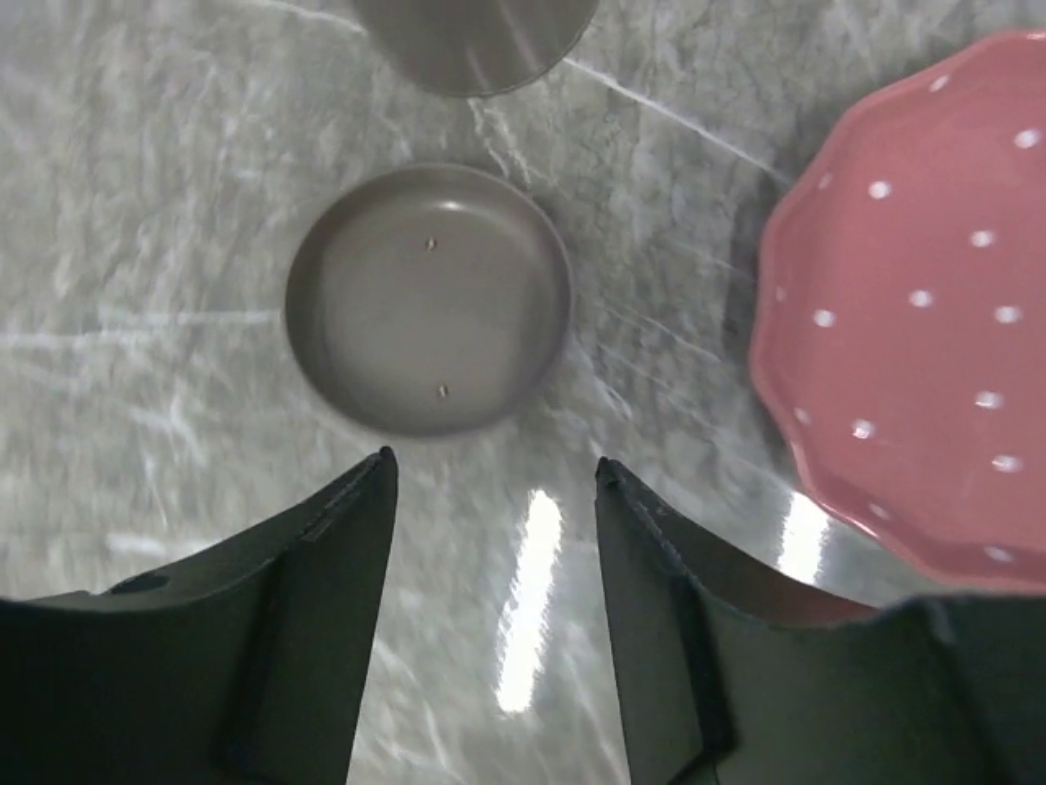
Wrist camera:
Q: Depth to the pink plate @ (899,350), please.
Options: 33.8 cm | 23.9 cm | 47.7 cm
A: 23.9 cm
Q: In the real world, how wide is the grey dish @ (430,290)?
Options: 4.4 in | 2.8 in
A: 4.4 in
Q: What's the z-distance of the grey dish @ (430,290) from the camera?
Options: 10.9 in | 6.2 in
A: 10.9 in
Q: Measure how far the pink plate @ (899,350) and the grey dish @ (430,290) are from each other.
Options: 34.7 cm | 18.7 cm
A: 18.7 cm
